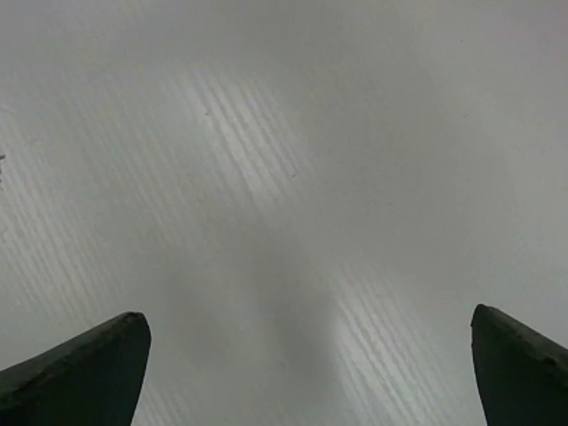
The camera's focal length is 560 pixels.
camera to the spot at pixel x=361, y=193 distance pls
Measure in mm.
roughly 277 mm
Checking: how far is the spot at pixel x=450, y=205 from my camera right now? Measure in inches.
roughly 11.0 in
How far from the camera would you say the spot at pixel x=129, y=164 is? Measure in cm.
roughly 27.2 cm
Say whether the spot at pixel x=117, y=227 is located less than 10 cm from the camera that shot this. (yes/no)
no
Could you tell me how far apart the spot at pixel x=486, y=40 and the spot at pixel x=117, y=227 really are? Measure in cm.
roughly 20.9 cm
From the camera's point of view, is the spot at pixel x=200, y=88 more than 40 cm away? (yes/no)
no
